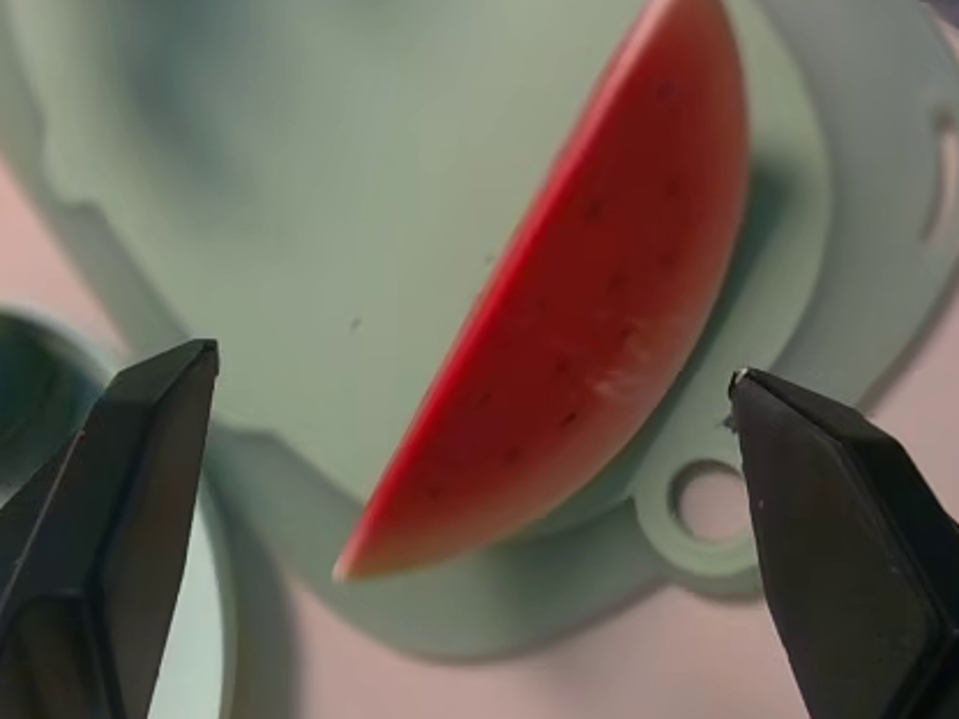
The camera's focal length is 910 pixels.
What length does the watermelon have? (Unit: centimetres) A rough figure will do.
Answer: 12
